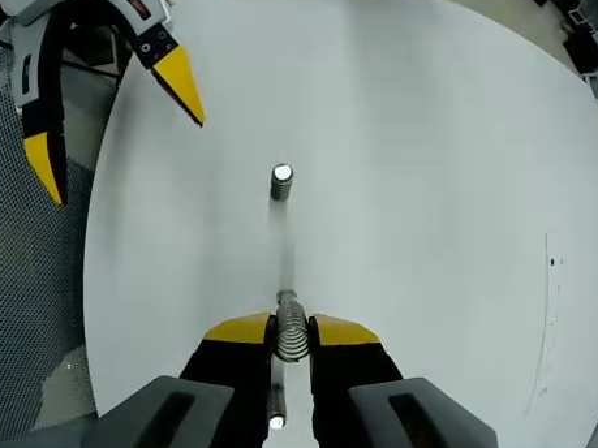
* **the spot at pixel (x=330, y=77) z distance from camera:** 0.270 m
* **viewer distance to the spot at pixel (x=237, y=275):** 0.228 m
* **distance the spot at pixel (x=262, y=70) to the spot at pixel (x=237, y=275):** 0.211 m
* **the spot at pixel (x=124, y=180) distance from lens:** 0.227 m
* **the spot at pixel (x=100, y=124) camera range:** 0.236 m
* **the spot at pixel (x=262, y=70) z distance from camera:** 0.262 m
* **Euclidean the spot at pixel (x=257, y=198)–the spot at pixel (x=100, y=124):** 0.204 m
